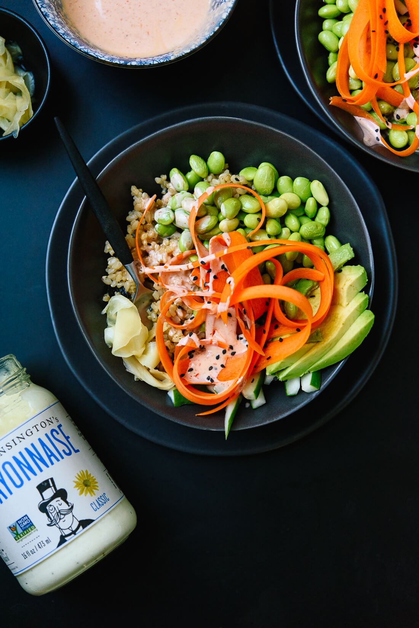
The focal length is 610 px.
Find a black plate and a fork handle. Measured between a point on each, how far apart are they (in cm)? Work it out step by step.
Black plate: at (272, 430), depth ≈ 47.0 cm
Fork handle: at (95, 197), depth ≈ 42.8 cm
Gap across the image ≈ 21.5 cm
Depth gap = 47.0 - 42.8 = 4.2 cm
Straight-line distance = sqrt(gap across the image^2 + depth gap^2) = sqrt(21.5^2 + 4.2^2) = 21.9 cm
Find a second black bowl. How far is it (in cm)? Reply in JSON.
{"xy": [143, 175], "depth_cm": 46.1}
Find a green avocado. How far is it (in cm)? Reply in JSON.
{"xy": [328, 334], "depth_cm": 42.5}
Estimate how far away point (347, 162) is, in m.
0.457
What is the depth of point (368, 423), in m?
0.506
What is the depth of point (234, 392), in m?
0.427
